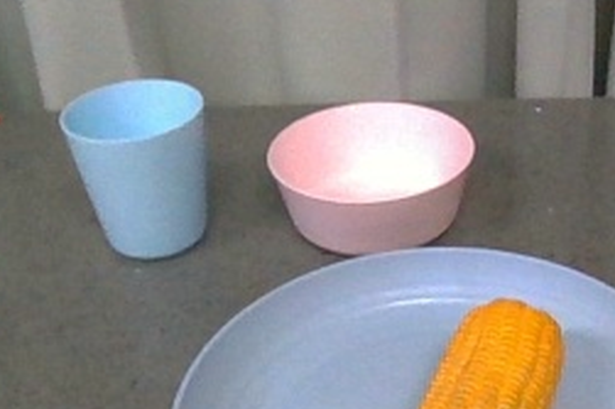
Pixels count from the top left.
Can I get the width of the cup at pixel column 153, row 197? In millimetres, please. That'd be about 64 millimetres.
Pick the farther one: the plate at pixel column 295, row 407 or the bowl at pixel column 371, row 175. The bowl lies farther out.
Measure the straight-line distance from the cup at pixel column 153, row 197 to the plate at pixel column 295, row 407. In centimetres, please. approx 15.9 centimetres
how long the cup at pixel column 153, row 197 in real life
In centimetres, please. 10.1 centimetres, roughly.
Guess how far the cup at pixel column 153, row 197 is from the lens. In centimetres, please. Approximately 52.1 centimetres.
